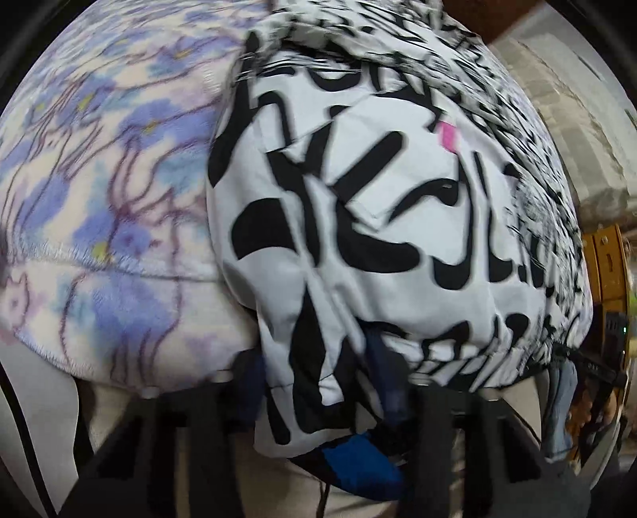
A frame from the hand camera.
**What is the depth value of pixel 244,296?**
10 centimeters

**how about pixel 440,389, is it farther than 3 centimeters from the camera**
yes

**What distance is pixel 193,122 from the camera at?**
11 centimeters

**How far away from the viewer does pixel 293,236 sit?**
9 centimeters

